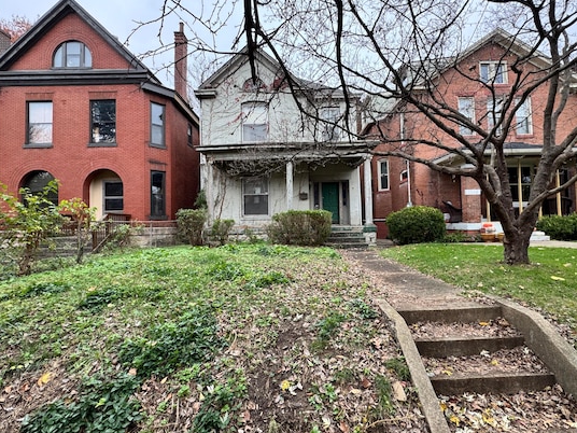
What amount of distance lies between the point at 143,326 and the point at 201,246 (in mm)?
7915

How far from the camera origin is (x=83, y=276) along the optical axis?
5259mm

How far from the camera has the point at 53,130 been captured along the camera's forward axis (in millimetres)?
12856

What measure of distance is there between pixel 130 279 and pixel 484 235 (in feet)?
40.5

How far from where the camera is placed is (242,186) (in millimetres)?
13876

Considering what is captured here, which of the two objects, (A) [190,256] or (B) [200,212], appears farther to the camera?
(B) [200,212]

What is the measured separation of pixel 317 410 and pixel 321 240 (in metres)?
8.48

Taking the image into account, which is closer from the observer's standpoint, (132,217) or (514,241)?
(514,241)

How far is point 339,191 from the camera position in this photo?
14.5 m

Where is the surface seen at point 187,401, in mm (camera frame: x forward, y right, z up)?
(2312, -756, -1394)

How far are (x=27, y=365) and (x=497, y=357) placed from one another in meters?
4.36

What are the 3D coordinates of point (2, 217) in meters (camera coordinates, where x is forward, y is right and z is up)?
(5.80, -5.32, -0.01)

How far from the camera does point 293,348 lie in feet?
9.20

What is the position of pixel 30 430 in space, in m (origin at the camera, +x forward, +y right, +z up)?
(2.21, -1.83, -1.52)

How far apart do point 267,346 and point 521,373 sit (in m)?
2.27

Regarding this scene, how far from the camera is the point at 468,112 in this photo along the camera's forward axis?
13.3m

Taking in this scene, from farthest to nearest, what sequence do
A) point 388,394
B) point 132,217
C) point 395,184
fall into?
point 395,184 → point 132,217 → point 388,394

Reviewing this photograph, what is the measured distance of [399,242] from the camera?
37.7ft

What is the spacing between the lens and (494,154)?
604 cm

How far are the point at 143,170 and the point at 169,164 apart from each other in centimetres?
127

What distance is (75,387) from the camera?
8.15 feet

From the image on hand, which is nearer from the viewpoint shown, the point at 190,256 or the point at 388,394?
the point at 388,394

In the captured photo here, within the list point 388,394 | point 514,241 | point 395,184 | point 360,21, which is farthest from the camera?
point 395,184
